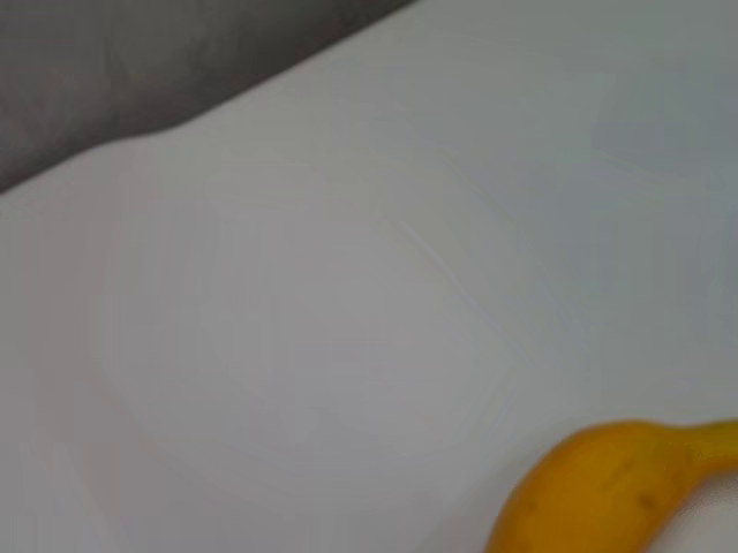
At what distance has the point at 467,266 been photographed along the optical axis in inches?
11.27

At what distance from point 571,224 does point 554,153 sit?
0.049 metres

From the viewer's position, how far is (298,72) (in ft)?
1.372

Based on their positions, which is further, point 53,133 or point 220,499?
point 53,133

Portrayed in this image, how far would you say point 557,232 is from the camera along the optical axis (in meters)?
0.290

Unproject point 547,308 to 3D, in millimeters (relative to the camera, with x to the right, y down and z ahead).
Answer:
(70, 11, 264)

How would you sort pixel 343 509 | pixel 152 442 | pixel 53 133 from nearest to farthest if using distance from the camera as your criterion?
pixel 343 509, pixel 152 442, pixel 53 133

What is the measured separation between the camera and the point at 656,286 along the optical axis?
0.262 metres

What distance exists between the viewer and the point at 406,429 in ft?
0.786

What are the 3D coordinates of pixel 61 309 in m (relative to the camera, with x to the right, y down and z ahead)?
(-0.134, 0.013, 0.316)

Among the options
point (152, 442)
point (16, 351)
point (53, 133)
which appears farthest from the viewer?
point (53, 133)

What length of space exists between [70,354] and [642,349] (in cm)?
22.5

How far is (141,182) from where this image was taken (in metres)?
0.371

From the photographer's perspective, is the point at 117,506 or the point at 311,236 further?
the point at 311,236

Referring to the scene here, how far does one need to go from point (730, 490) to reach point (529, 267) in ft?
0.349

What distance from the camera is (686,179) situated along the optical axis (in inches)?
11.71

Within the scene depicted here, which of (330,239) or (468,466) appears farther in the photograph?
(330,239)

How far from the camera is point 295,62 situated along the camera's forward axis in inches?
18.49

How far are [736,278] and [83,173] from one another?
32.0 cm

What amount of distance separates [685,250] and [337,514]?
0.164 metres

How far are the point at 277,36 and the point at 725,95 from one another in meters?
0.265

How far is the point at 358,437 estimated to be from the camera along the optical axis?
0.241 meters

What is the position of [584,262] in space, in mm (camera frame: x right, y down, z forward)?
(87, -7, 277)
